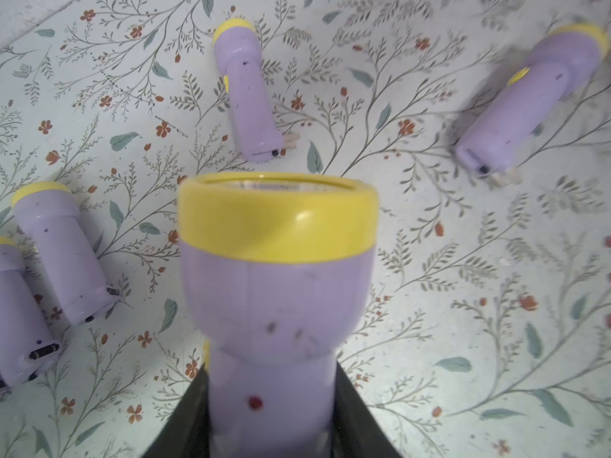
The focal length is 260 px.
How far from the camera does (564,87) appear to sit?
0.23 m

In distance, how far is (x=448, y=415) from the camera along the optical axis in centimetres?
20.2

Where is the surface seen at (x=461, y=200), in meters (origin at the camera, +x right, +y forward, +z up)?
(0.128, 0.233, 0.022)

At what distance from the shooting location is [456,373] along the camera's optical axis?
0.680 ft

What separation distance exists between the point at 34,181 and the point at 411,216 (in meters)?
0.37

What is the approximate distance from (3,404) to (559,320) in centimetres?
45.8

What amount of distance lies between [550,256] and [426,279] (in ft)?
0.31

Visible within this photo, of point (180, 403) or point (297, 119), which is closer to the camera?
point (180, 403)

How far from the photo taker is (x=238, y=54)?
216 mm

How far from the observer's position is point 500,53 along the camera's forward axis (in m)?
0.26

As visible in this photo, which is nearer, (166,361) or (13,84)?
(166,361)

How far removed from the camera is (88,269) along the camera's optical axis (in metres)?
0.19

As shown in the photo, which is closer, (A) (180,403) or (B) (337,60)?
(A) (180,403)

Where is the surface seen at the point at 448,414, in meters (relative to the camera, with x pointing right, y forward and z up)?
(0.102, 0.202, -0.126)

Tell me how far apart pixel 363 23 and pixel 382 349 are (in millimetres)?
290

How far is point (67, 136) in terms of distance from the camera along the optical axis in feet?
0.80

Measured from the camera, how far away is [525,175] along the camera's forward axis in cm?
23.8

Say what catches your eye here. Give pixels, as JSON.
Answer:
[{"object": "purple flashlight", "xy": [274, 297]}]
